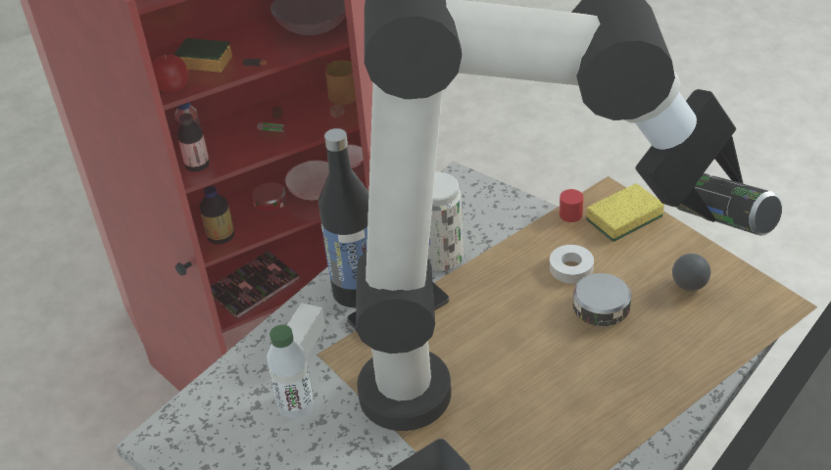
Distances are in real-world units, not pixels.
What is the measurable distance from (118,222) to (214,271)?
2.107 ft

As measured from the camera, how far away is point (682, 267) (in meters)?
1.62

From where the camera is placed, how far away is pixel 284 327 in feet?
4.75

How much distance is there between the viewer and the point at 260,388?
156.2 centimetres

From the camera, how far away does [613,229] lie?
1.73 metres

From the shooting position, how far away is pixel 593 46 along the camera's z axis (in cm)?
111.9

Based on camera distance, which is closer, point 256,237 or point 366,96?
point 366,96

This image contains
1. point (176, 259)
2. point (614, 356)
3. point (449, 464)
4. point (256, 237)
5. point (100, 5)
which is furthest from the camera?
point (256, 237)

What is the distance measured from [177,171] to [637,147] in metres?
1.72

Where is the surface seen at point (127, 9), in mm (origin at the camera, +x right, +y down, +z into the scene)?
(-459, -361, 1739)

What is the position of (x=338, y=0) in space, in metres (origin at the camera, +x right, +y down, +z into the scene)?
(-0.180, -0.550, 2.555)

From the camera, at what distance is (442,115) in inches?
136.22

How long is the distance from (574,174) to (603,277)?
1588 mm

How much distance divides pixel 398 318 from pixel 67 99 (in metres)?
1.12

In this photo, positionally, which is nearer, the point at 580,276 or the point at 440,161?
the point at 580,276

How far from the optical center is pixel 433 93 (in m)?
1.13

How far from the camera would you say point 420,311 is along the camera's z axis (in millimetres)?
1347
